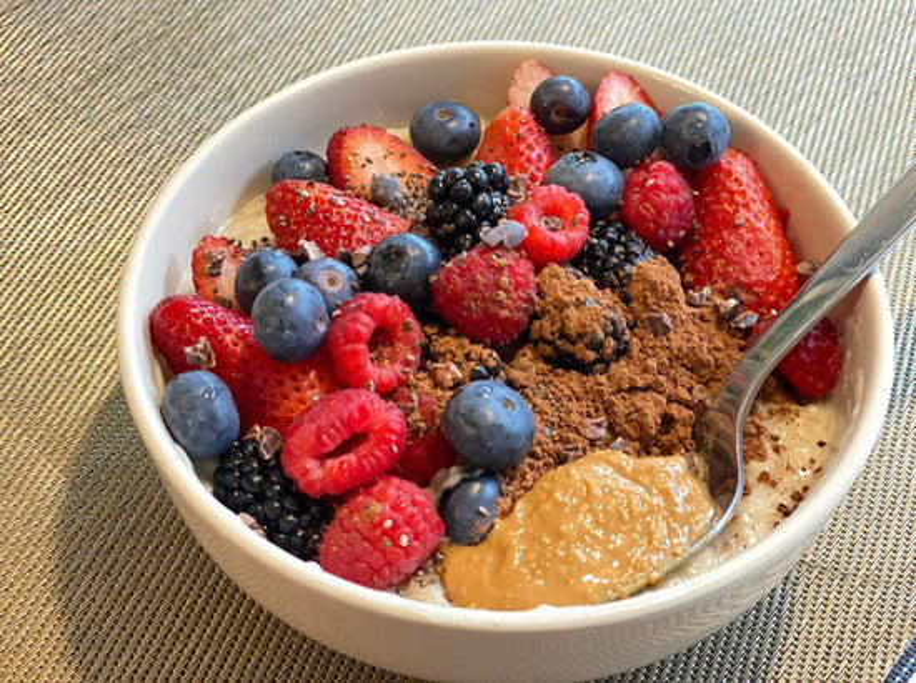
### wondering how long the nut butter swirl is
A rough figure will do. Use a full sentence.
Measured end to end, the nut butter swirl is approximately 55 mm.

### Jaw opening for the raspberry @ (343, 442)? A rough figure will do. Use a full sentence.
The raspberry @ (343, 442) is roughly 18 mm across.

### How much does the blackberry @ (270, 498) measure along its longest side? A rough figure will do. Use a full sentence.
The longest side of the blackberry @ (270, 498) is approximately 26 mm.

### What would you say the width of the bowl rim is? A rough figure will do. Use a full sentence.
The real width of the bowl rim is roughly 145 mm.

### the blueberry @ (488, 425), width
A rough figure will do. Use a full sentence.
The width across the blueberry @ (488, 425) works out to 19 mm.

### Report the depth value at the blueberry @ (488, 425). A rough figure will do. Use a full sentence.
From the viewpoint of this photo, the blueberry @ (488, 425) is 296 mm away.

